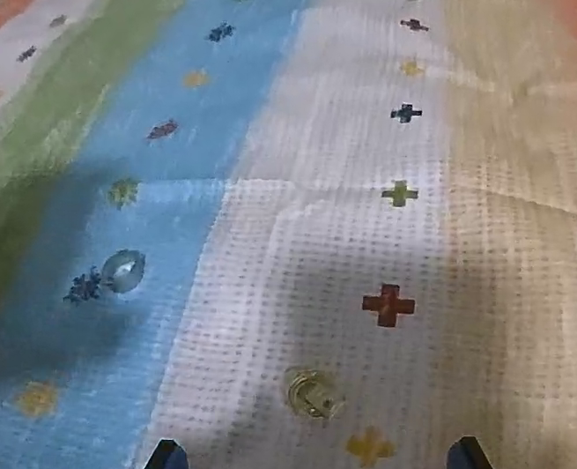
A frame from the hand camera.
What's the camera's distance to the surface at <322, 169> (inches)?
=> Roughly 10.3 in.
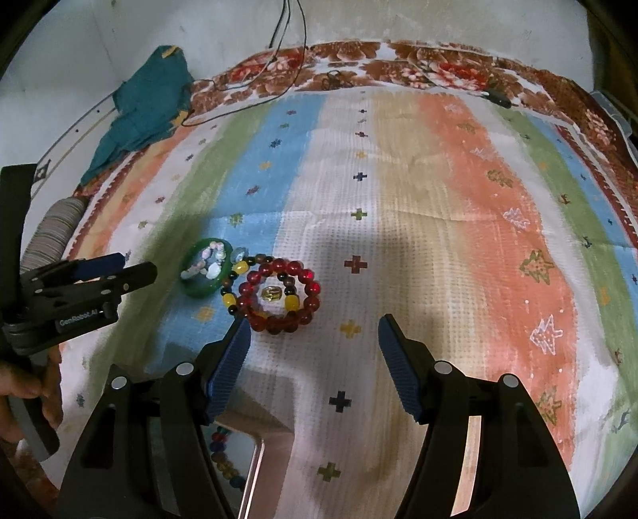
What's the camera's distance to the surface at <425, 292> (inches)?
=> Roughly 7.5 in.
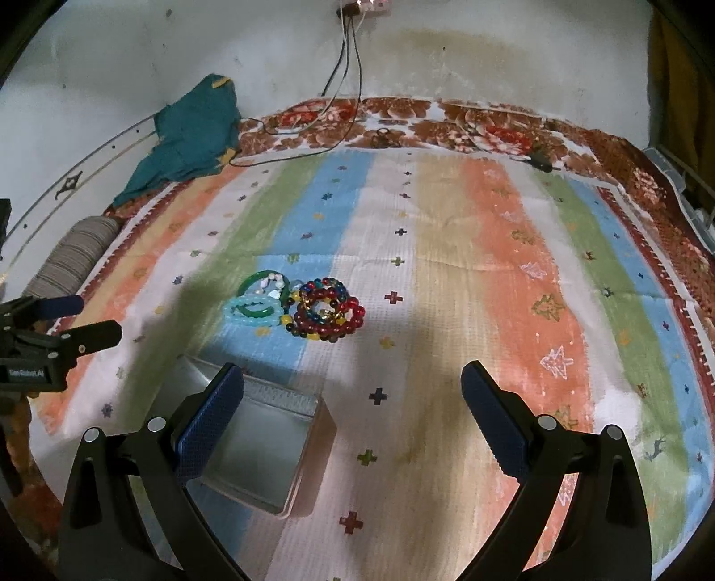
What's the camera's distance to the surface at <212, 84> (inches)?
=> Roughly 29.2 in.
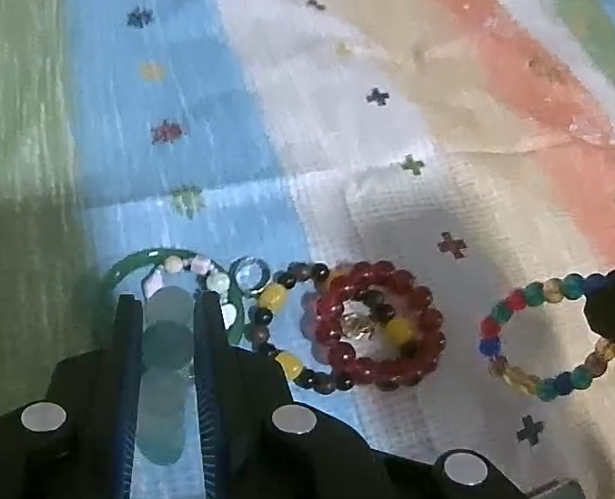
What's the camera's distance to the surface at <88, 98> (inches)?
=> Roughly 12.7 in.
